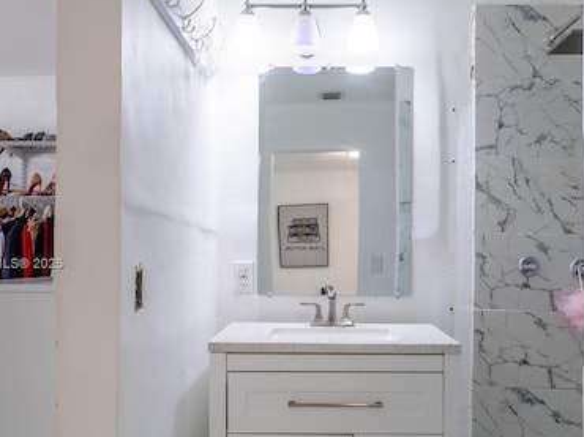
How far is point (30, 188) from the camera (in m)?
3.709
